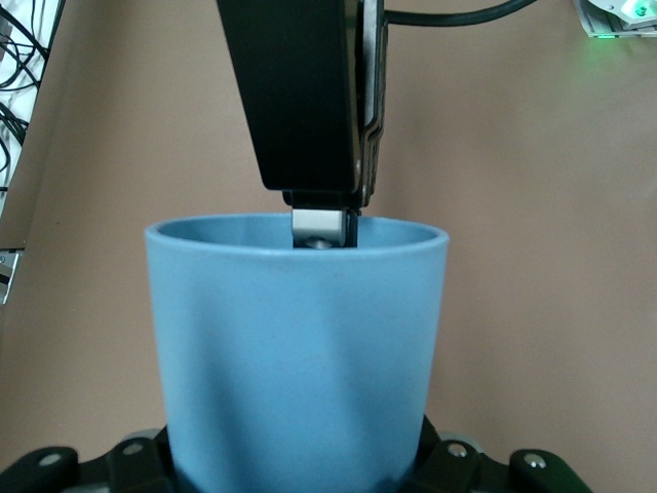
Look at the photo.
farther from lens, the point at <74, 46> or the cup at pixel <299, 348> = point at <74, 46>
the point at <246, 212> distance to camera (m) = 0.549
farther of the point at <576, 167> and the point at <37, 357> = point at <576, 167>
estimated depth of the point at <326, 242> (m) = 0.134
the point at <564, 185> depth value (m) = 0.574
depth of the point at <412, 294> (m) = 0.091
the cup at pixel <299, 348> to the point at <576, 167> dist (m) = 0.641
